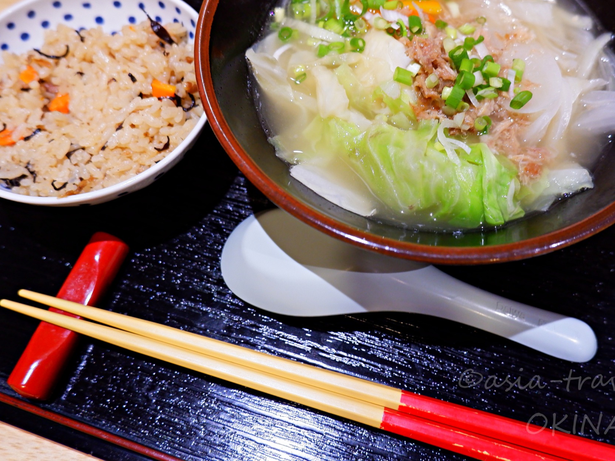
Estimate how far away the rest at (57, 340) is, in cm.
23.1
